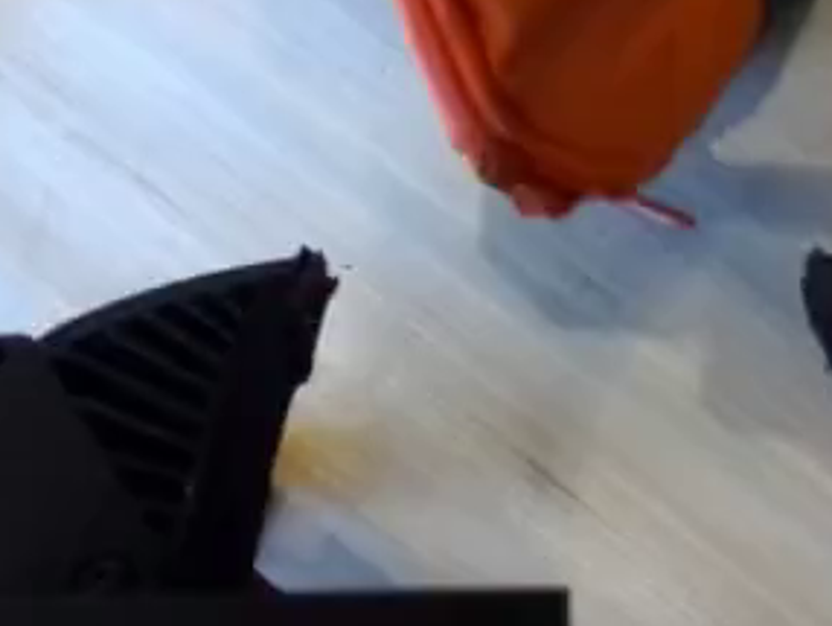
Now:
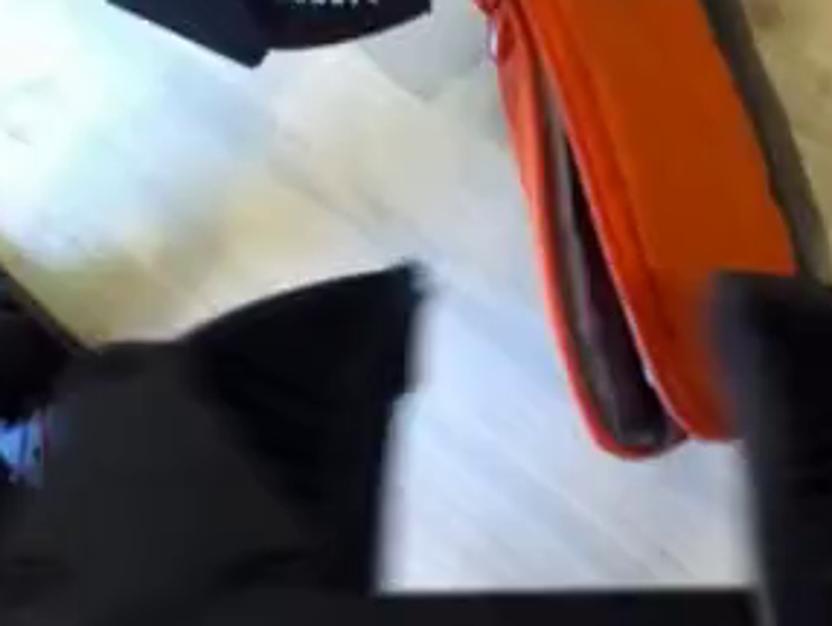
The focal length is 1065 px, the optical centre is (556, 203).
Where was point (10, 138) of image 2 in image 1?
out of view
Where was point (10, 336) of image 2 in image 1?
out of view
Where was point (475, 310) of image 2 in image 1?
out of view
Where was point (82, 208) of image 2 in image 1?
out of view
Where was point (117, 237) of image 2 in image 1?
out of view
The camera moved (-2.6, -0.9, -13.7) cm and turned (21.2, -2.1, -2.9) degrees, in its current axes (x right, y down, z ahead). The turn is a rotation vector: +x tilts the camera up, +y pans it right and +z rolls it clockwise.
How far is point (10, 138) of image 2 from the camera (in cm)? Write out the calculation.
In image 1: out of view, so can't triangulate
Depth by eye ≈ 54.5 cm
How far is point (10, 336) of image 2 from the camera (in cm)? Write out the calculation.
In image 1: out of view, so can't triangulate
Depth by eye ≈ 50.9 cm
